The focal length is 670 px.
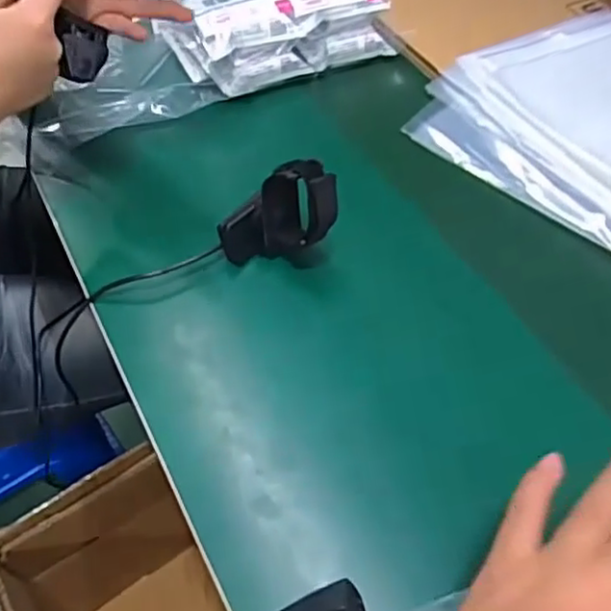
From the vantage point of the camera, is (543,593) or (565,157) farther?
(565,157)

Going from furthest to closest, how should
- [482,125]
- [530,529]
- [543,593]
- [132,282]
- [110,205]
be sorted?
1. [482,125]
2. [110,205]
3. [132,282]
4. [530,529]
5. [543,593]

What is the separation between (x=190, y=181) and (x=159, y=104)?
0.083 meters

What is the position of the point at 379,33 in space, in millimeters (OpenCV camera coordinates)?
(71, -261, 638)

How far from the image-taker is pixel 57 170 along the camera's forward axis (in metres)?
0.538

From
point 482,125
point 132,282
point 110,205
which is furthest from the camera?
point 482,125

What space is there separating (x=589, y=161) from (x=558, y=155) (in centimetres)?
2.4

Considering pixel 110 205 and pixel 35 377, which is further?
pixel 35 377

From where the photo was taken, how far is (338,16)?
1.998ft

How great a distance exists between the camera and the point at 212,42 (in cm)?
56.5

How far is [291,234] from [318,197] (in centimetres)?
4.4

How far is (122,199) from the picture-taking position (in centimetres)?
53.6

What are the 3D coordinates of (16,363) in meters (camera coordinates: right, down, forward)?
(-0.286, 0.057, 0.644)

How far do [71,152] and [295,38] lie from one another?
22.7cm

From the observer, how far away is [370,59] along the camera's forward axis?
651 millimetres

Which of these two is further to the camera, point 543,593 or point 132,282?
point 132,282

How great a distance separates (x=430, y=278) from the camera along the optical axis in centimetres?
51.0

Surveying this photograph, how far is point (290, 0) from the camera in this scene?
1.922 feet

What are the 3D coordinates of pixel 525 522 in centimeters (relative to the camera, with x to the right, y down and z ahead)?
(9.6, 9.5, 30.1)

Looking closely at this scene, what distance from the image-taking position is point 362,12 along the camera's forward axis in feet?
2.012

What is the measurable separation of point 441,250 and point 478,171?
9.6 cm

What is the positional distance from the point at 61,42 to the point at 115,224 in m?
0.143

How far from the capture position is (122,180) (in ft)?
1.792
